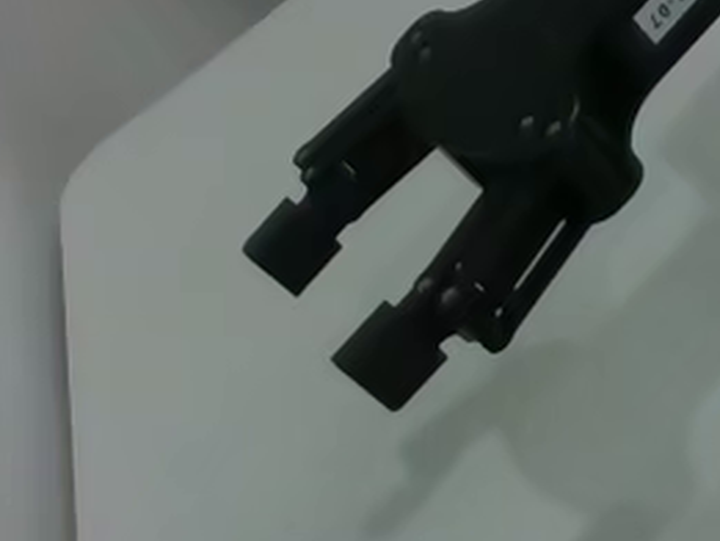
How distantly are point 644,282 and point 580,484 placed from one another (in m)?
0.07

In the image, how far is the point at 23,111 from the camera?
0.77m

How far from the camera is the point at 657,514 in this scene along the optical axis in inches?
16.41

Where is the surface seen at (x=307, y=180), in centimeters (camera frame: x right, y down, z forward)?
(-1.1, -1.9, 36.4)

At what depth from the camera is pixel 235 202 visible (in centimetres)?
62.3

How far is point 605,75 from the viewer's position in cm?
34.0

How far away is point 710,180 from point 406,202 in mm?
117

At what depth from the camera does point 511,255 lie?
1.070 feet

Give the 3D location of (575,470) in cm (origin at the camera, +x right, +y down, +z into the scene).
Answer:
(5.7, 5.3, 44.3)

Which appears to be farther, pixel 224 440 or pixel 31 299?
pixel 31 299

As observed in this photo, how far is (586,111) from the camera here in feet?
1.09

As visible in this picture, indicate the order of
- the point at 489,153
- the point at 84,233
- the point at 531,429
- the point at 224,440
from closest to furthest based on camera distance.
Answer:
the point at 489,153 < the point at 531,429 < the point at 224,440 < the point at 84,233

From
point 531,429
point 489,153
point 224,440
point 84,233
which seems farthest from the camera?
point 84,233

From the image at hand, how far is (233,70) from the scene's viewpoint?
2.244ft

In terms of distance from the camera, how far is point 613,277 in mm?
479

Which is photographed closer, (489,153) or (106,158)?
(489,153)

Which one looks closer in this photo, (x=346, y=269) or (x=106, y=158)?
(x=346, y=269)

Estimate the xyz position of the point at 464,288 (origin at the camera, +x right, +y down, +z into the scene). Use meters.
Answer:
(0.020, 0.003, 0.321)

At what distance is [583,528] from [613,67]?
14.0 cm

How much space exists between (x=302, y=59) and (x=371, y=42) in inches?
1.37

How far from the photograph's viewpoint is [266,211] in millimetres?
609

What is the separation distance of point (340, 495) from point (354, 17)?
22.6 centimetres

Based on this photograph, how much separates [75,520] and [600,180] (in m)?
0.33
